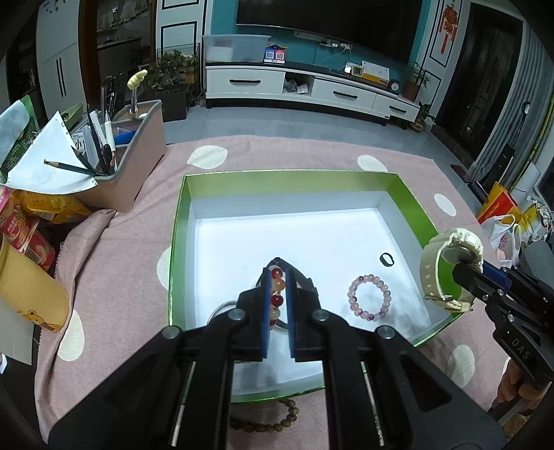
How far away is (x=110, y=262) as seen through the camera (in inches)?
7.76

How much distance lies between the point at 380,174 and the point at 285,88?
1585mm

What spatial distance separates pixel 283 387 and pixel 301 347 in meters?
0.111

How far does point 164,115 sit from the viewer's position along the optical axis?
1.275m

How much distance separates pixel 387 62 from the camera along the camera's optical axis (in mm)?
1462

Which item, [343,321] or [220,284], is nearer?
[343,321]

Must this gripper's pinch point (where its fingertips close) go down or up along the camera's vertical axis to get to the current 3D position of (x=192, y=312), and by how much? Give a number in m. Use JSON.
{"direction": "down", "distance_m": 0.052}

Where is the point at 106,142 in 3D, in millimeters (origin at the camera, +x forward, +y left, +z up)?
(210, 236, 107)

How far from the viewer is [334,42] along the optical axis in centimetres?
133.5

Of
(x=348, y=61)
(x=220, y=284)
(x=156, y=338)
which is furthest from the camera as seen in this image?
(x=348, y=61)

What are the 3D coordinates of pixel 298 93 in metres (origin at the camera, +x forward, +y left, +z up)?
(1.522, -0.178, 1.031)

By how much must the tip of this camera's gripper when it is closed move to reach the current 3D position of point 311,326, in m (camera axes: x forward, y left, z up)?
(-0.057, -0.013, -0.006)

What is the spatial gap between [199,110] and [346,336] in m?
1.791

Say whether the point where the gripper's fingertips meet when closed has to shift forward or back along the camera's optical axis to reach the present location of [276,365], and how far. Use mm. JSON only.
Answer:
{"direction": "forward", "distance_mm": 31}

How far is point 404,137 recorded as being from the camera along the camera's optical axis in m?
1.739

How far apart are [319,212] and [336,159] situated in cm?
15.7

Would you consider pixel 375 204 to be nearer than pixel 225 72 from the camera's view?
Yes

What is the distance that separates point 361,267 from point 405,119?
222.0 centimetres

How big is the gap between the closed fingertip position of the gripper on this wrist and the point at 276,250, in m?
0.113

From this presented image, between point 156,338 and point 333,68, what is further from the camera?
point 333,68

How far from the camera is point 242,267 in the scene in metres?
0.224

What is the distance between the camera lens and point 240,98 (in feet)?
4.769

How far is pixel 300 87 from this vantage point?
59.36 inches

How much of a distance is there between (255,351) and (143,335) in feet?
0.559

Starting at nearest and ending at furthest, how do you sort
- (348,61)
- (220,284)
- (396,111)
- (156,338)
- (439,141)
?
(156,338)
(220,284)
(348,61)
(396,111)
(439,141)

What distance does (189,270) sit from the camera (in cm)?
19.1

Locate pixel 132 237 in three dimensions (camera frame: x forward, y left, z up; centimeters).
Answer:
(22.5, 18.3, -2.4)
